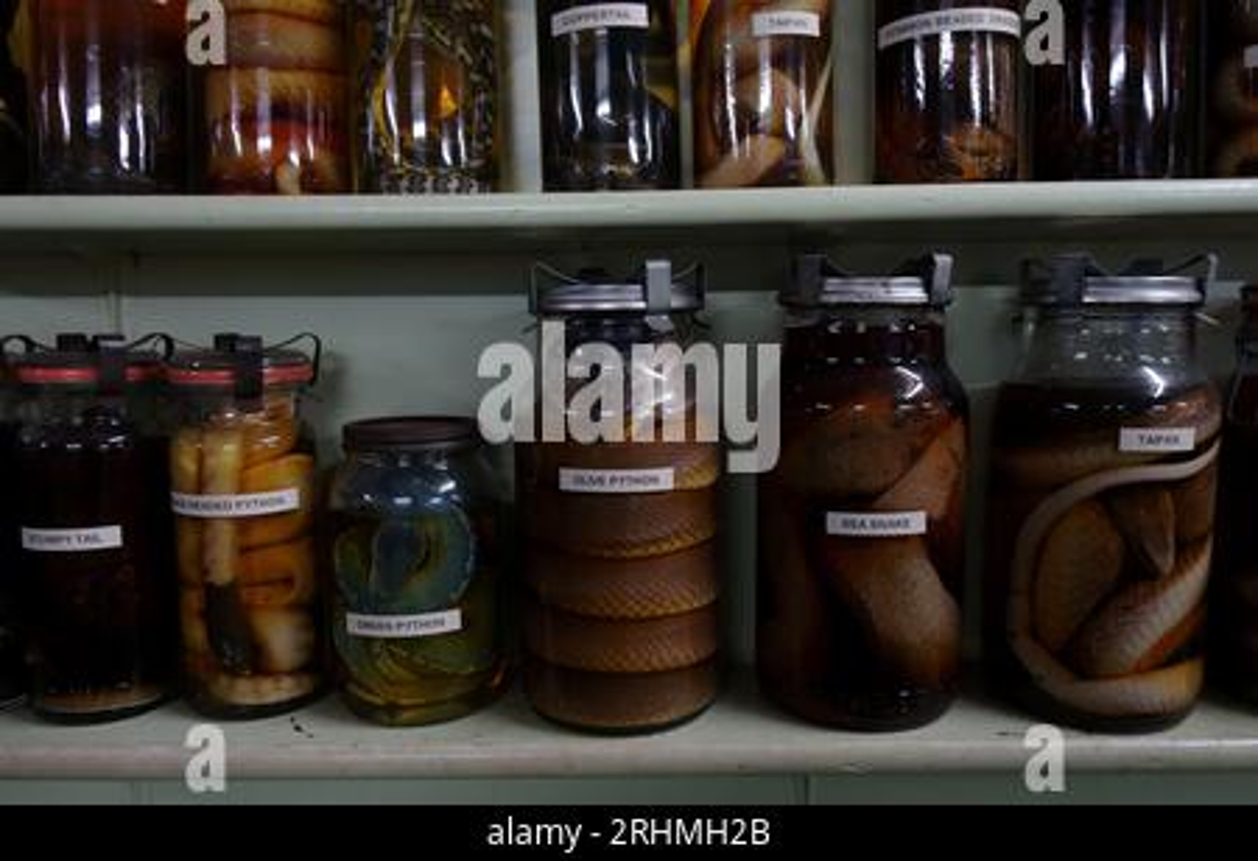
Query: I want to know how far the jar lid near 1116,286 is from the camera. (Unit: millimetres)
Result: 650 millimetres or so.
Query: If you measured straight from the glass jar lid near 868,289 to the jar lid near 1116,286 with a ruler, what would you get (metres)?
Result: ~0.13 metres
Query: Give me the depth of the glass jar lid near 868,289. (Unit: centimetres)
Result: Somewhere near 65 centimetres.
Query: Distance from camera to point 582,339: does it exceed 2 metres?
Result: Nope
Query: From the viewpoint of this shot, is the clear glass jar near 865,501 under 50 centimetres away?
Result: Nope
